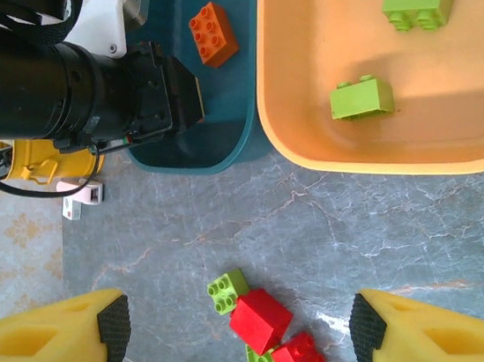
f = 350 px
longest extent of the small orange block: 5 cm.
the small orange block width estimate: 4 cm.
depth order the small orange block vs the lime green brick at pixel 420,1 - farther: The small orange block.
